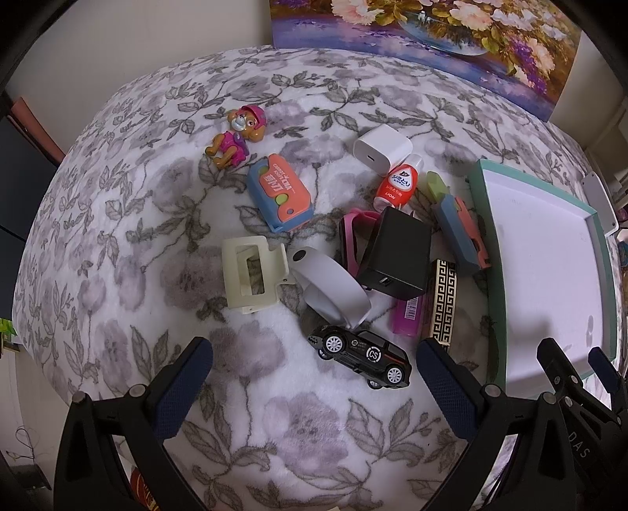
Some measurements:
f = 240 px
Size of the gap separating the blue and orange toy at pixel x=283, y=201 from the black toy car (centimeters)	7.8
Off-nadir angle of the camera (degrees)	20
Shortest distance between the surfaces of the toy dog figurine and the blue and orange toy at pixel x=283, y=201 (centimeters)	2.3
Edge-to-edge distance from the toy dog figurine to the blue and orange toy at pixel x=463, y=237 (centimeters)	17.4
